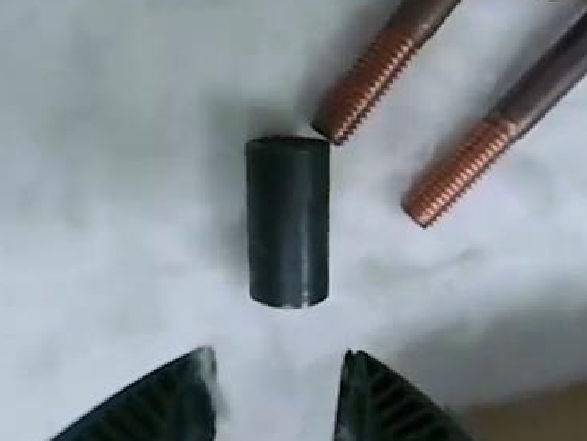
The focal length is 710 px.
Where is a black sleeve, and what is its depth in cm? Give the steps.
Pixel: (290, 221)
Edge pixels: (284, 308), (288, 137)
Size in pixels = √((288 - 284)² + (308 - 137)²) = 171 px
True size ≈ 3.7 cm
Depth = focal length · true size / size in pixels = 710 · 3.7 / 171 = 15.4 cm
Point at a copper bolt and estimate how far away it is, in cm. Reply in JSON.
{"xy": [439, 13], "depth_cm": 15.6}
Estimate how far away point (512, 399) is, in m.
0.20
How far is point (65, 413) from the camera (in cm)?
16.8
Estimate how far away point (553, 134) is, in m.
0.18
